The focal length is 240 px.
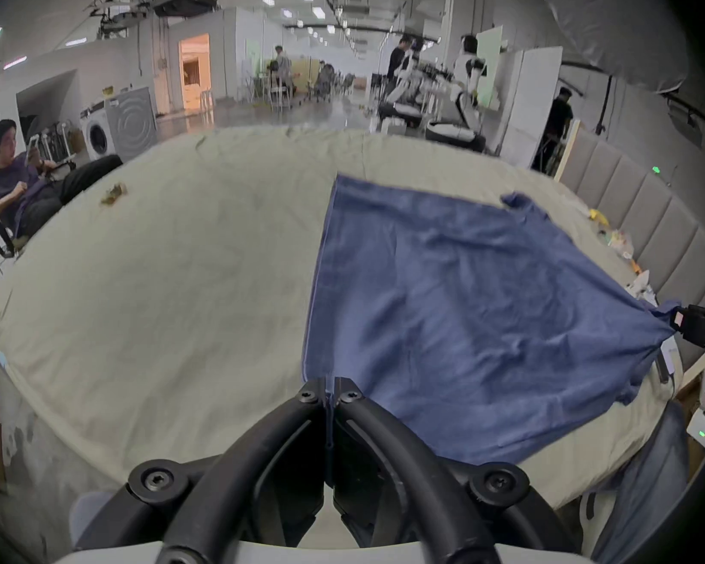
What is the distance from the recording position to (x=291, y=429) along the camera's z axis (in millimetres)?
70

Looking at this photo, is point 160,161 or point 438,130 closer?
point 160,161

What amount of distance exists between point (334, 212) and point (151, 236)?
306mm

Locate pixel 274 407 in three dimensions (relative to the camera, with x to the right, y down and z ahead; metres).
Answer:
(-0.061, 0.102, 0.174)

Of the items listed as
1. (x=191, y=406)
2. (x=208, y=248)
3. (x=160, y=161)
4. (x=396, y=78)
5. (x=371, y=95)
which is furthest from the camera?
(x=371, y=95)

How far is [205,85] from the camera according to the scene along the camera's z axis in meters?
4.273

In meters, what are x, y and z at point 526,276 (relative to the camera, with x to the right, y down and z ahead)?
(0.288, -0.006, 0.342)

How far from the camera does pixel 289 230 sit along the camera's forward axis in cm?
33.7

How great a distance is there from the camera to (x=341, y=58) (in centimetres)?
450.2

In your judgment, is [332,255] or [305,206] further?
[305,206]

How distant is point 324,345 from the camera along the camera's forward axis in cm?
22.1

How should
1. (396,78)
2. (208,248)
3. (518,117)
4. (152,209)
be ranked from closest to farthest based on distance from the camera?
(208,248) < (152,209) < (518,117) < (396,78)

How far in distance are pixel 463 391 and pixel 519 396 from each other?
0.223 ft

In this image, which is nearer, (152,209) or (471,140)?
(152,209)

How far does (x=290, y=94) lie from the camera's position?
441.1cm

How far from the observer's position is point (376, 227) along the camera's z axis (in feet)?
1.210

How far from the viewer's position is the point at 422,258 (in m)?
0.331

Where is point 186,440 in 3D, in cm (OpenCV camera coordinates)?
(-12.7, 12.9, 13.7)

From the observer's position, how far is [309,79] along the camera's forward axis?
15.800 feet

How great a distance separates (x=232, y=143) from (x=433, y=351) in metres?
0.819

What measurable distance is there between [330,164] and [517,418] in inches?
23.20

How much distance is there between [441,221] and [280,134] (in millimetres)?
674

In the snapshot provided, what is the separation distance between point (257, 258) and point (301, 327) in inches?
4.64
